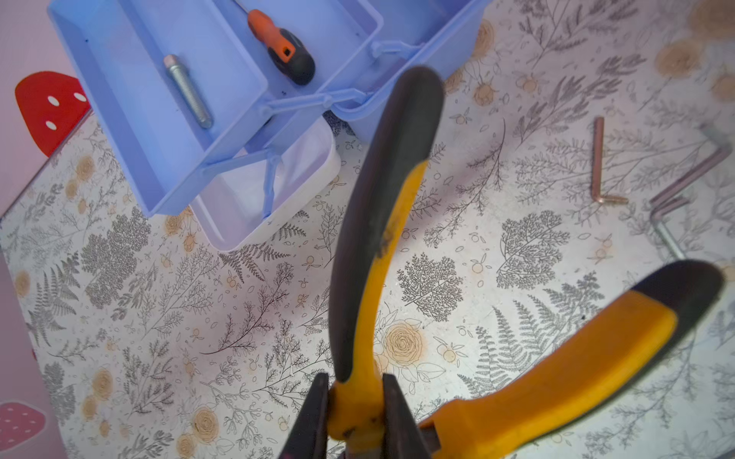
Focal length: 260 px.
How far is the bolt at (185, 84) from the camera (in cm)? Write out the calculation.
Real size ≈ 6.4 cm
Edge pixels: (168, 55), (211, 126)
Size in pixels = √((211 − 168)² + (126 − 55)²) = 83 px
Distance from the camera = focal length × real size / size in pixels = 260 × 6.4 / 83 = 20.0 cm
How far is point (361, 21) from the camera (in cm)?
19.4
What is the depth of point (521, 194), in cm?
23.3
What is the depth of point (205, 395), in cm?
31.3
